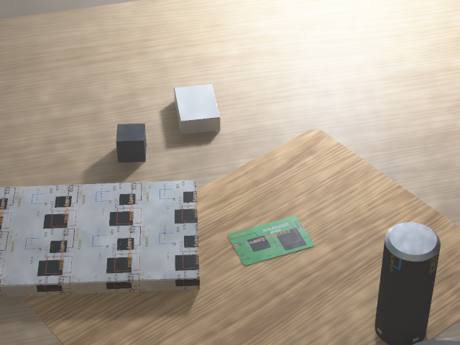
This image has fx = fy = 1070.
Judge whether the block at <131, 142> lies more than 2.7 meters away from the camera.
No.
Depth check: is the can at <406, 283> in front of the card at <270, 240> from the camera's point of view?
Yes.
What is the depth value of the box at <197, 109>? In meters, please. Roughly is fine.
1.4
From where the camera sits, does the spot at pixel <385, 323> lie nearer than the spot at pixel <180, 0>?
Yes.
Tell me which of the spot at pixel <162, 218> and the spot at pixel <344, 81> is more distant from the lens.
spot at pixel <344, 81>
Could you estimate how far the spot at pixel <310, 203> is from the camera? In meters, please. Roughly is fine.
1.3
